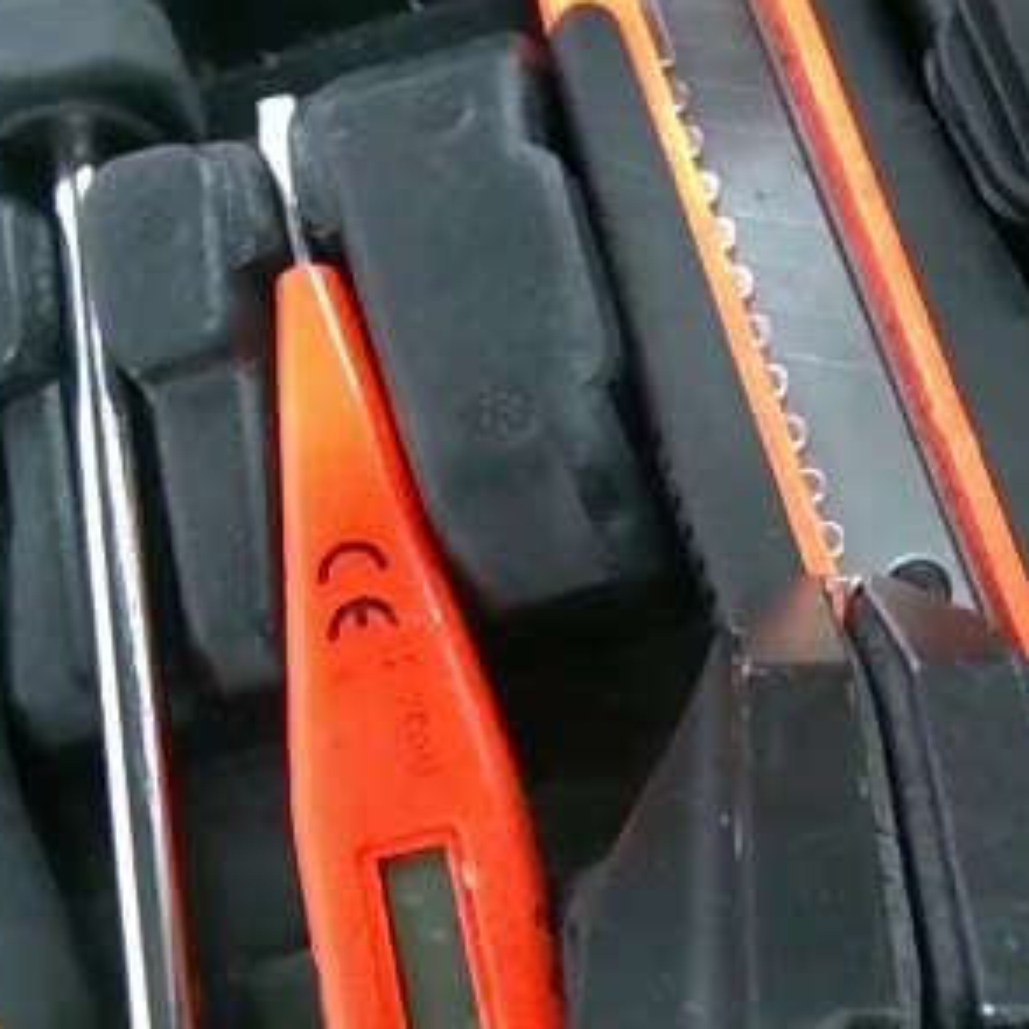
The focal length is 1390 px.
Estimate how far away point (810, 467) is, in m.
0.113
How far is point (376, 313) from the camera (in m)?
0.116
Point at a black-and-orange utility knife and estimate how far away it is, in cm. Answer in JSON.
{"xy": [803, 309], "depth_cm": 11.6}
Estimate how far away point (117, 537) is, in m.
0.116
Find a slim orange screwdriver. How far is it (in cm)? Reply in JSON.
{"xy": [400, 866], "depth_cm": 10.4}
